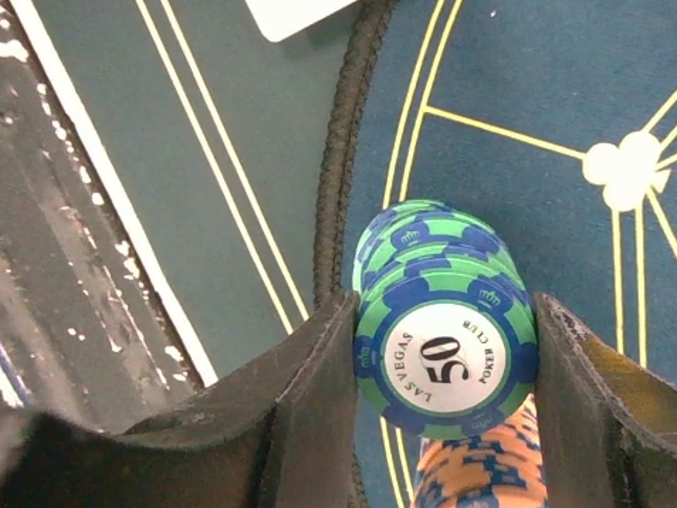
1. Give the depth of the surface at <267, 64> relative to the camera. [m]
0.193 meters
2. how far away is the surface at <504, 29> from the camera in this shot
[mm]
170 millimeters
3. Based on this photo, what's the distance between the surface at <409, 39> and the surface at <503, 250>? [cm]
7.2 centimeters
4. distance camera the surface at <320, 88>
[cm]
19.1 centimeters
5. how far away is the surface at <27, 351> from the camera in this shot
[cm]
24.2 centimeters
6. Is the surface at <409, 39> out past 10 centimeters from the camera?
Yes
